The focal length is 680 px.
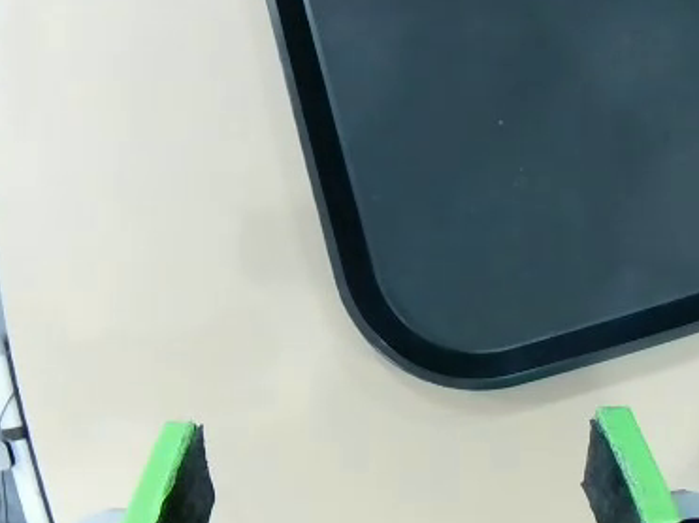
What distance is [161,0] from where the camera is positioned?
32.8cm

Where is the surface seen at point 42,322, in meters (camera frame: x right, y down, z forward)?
(-0.161, 0.032, 0.332)

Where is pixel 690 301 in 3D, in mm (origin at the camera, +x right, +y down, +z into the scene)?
(138, 17, 253)

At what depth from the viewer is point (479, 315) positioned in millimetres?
275

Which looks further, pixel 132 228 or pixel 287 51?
pixel 132 228

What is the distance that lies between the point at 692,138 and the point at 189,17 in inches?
9.64

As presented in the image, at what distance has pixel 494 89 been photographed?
0.918 ft

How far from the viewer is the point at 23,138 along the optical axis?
0.344 metres

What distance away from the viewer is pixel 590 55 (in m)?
0.270

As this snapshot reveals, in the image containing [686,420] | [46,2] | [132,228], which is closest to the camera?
[686,420]

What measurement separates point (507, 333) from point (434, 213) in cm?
5.9

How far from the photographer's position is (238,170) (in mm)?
309

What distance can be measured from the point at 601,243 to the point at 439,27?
118 millimetres

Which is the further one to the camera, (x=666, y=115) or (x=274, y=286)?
(x=274, y=286)

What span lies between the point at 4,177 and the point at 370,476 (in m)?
0.251

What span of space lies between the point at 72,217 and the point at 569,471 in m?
0.266

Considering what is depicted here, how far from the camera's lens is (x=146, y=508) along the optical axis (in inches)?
4.20

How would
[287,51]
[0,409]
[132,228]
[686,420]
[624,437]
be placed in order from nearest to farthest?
[624,437], [686,420], [287,51], [132,228], [0,409]

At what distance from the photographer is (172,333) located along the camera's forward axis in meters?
0.311

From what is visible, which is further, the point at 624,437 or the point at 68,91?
the point at 68,91

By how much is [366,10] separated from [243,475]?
0.717 ft

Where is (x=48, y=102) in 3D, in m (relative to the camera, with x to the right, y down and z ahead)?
(-0.166, -0.085, 0.342)

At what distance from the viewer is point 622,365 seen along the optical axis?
0.262 m
